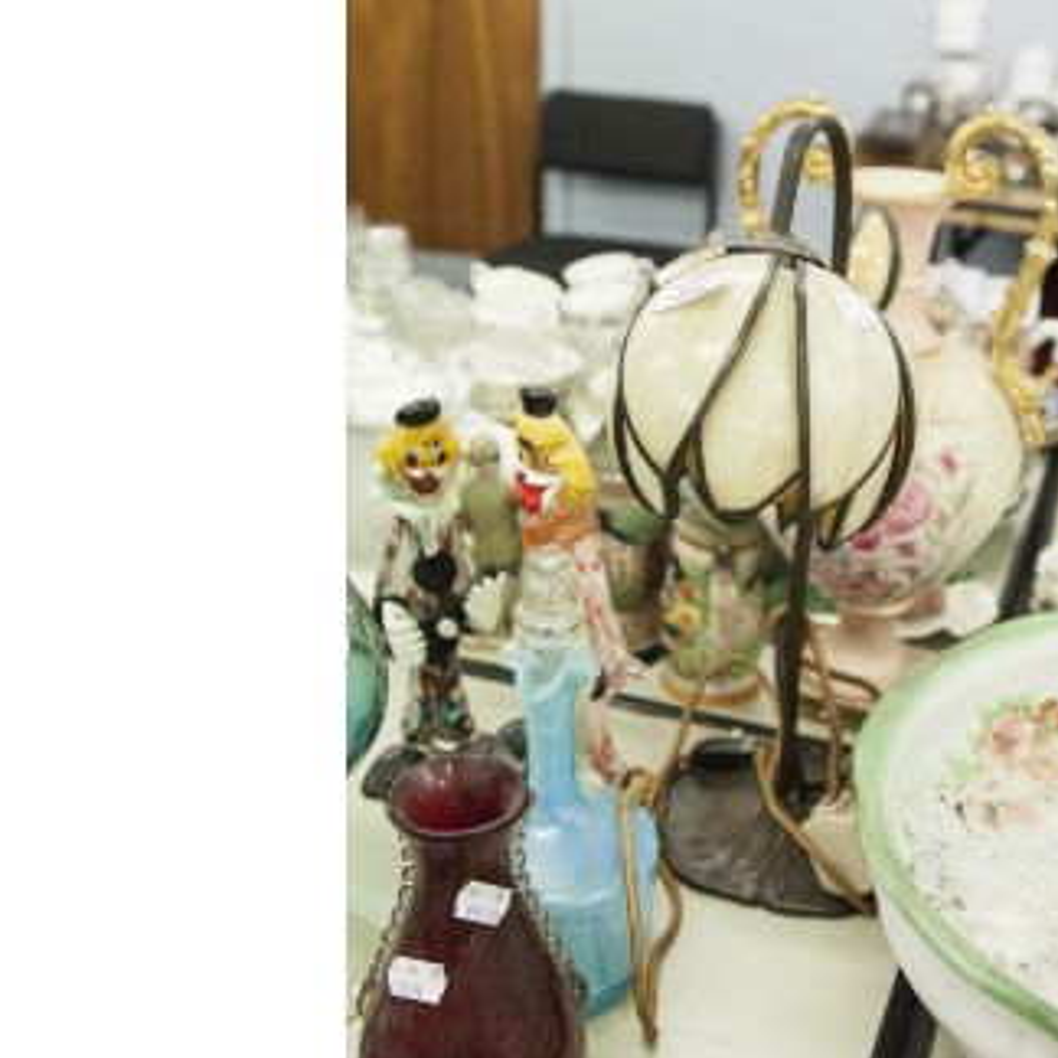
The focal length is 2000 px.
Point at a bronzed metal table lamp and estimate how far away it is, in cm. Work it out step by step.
Location: (749, 448)
Opposite edges: (742, 899), (801, 122)
Size in pixels = sqrt((801 - 742)^2 + (899 - 122)^2) = 779 px
Actual size: about 39.6 cm
Distance from the camera = focal length * actual size / size in pixels = 2000 * 39.6 / 779 = 101.7 cm
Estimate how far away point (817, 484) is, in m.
1.03
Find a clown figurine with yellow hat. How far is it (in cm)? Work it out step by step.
Location: (576, 537)
Opposite edges: (533, 386), (618, 772)
Size in pixels = sqrt((618 - 533)^2 + (772 - 386)^2) = 395 px
Actual size: about 21.0 cm
Distance from the camera = focal length * actual size / size in pixels = 2000 * 21.0 / 395 = 106.3 cm
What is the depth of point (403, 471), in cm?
114.0
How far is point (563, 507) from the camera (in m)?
1.06
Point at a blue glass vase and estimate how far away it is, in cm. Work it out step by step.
Location: (569, 798)
Opposite edges: (533, 553), (609, 1007)
Size in pixels = sqrt((609 - 533)^2 + (1007 - 553)^2) = 460 px
Actual size: about 24.4 cm
Distance from the camera = focal length * actual size / size in pixels = 2000 * 24.4 / 460 = 106.1 cm
